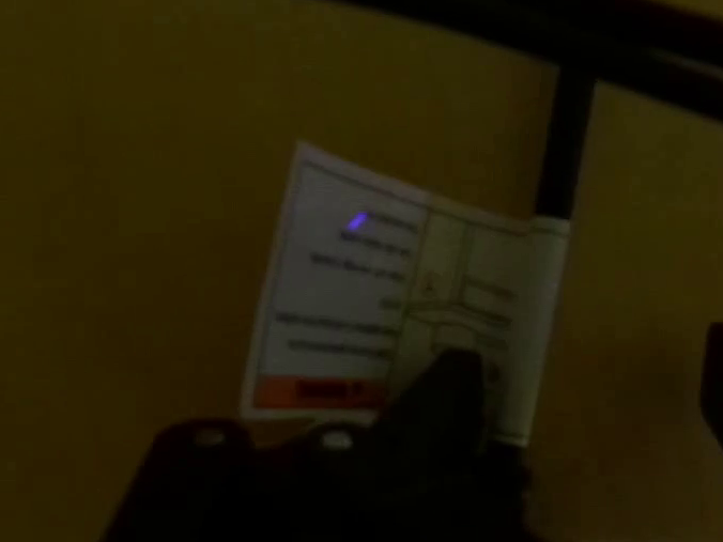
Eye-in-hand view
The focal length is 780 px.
### In this picture, how far from the camera is point column 448, row 325?
A: 159 millimeters
B: 241 millimeters
C: 365 millimeters
D: 553 millimeters
A

### Compute the depth of point column 290, row 115 in camera coordinates.
A: 221 millimeters
B: 156 millimeters
C: 313 millimeters
B

### distance from camera to point column 0, row 279?
A: 28 millimeters
B: 85 millimeters
C: 49 millimeters
D: 148 millimeters
D

### What distance separates point column 486, row 392 from the camera?
A: 157 millimeters
B: 73 millimeters
A

### What is the distance between the camera and point column 44, row 513?
A: 208 millimeters
B: 148 millimeters
B

